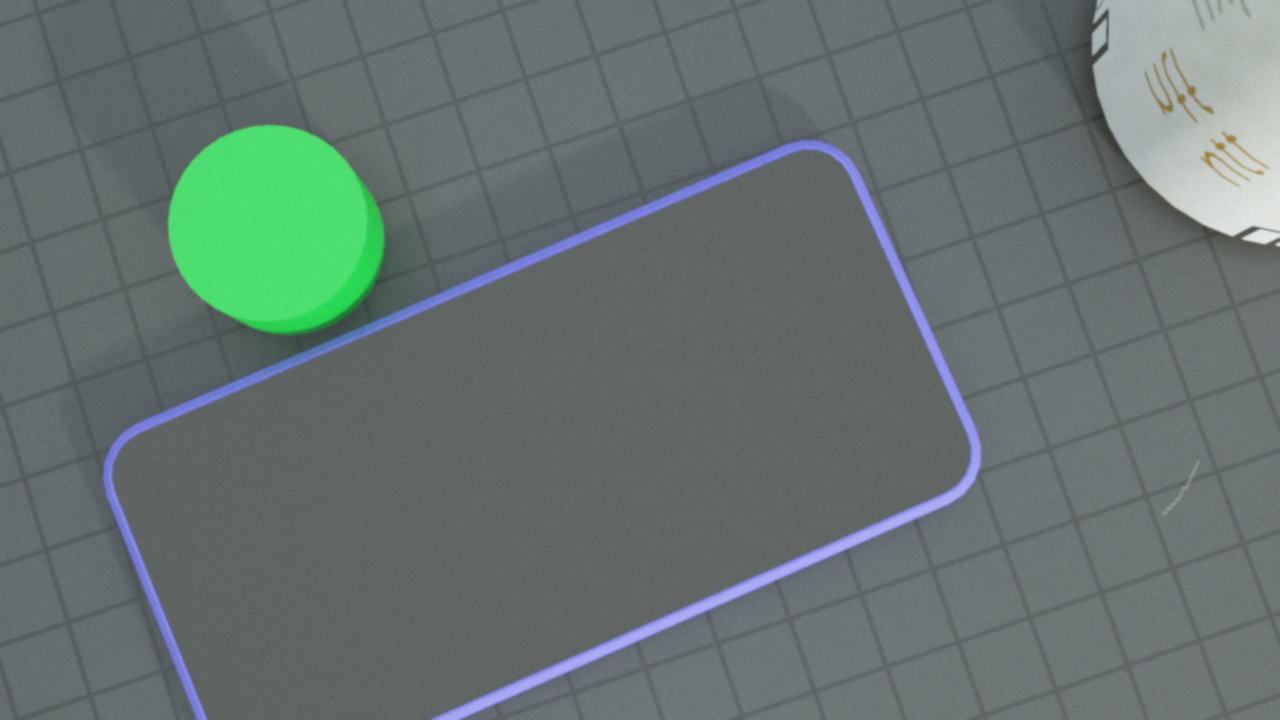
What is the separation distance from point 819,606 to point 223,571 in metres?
0.109

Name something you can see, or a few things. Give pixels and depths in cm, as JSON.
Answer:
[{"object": "cylinder", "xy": [276, 230], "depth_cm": 31.0}]

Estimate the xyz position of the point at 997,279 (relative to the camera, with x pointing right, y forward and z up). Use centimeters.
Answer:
(6.7, 33.1, 1.5)

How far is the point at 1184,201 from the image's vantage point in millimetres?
321

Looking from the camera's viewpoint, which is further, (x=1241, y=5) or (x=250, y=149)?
(x=250, y=149)

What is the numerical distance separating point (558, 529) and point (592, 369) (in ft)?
0.097

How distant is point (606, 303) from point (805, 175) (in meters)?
0.044

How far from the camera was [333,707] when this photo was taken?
0.314 meters

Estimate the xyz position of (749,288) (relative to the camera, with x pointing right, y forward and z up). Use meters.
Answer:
(0.020, 0.322, 0.013)

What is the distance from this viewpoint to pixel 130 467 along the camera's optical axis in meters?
0.319

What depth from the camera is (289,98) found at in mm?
334

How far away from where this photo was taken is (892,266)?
323 millimetres

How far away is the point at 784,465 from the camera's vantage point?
1.046 feet

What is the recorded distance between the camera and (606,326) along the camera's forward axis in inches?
12.65

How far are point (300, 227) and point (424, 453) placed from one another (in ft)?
0.152

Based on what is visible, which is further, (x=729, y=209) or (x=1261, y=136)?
(x=729, y=209)

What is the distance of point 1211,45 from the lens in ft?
0.889
